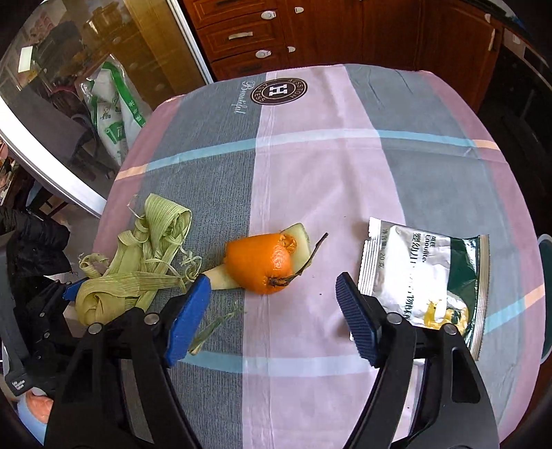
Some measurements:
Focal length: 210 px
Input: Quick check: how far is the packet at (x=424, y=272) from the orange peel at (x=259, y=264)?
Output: 12.2 centimetres
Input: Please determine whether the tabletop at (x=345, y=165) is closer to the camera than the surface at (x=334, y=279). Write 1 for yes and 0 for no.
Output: 0
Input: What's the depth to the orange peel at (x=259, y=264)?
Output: 13.4 centimetres
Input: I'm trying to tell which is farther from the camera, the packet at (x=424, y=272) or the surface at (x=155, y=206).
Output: the surface at (x=155, y=206)
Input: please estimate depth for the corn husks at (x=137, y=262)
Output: 16.1 centimetres
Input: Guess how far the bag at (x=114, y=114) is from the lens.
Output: 62.7 centimetres
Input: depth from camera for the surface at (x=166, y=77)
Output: 73.2 centimetres
